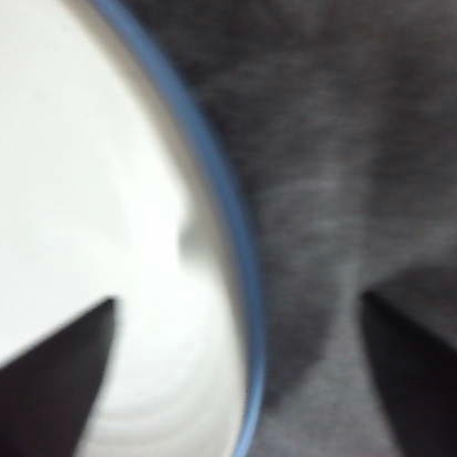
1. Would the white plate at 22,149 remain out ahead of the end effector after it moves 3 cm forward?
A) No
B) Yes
B) Yes
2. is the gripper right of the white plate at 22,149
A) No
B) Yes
B) Yes
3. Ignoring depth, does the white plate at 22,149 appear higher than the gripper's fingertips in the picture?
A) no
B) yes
B) yes
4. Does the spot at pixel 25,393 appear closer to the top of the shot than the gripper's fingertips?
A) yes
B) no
B) no
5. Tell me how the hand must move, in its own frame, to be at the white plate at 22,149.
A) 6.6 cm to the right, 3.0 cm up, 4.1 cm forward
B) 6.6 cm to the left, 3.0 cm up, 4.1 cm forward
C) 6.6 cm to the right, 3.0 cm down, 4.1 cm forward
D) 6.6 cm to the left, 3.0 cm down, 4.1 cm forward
B) 6.6 cm to the left, 3.0 cm up, 4.1 cm forward
